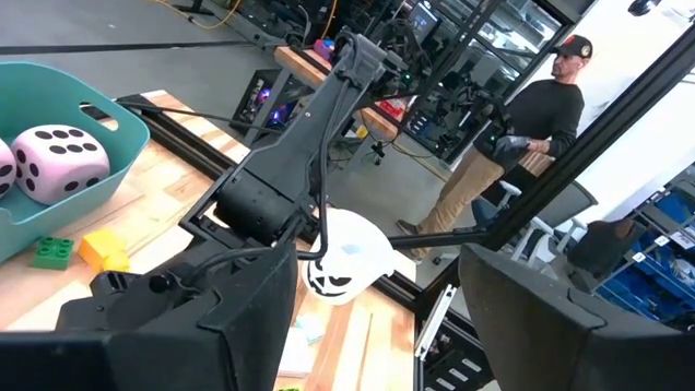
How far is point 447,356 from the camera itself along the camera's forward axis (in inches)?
29.82

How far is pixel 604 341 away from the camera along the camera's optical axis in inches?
2.11

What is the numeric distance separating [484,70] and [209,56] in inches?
128.65

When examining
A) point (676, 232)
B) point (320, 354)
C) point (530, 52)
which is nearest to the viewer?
point (320, 354)

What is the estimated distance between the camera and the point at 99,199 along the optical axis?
484mm

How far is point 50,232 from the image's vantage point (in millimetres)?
427

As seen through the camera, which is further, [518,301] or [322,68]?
[322,68]

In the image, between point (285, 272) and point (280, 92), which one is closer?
point (285, 272)

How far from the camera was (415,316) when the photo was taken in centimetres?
73.7

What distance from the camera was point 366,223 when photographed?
67.6cm

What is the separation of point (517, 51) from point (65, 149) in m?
4.891

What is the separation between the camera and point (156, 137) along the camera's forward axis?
698 mm

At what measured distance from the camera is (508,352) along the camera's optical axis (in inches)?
3.12

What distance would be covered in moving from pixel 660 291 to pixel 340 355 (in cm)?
463.7

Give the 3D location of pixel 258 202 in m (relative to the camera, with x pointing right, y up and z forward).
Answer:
(-0.073, -0.006, 0.292)

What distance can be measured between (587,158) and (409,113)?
172.7 centimetres

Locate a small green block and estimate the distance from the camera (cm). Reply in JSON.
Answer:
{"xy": [50, 252], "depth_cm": 40.4}

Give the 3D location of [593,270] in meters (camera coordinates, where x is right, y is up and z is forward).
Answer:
(2.443, -0.743, 3.444)
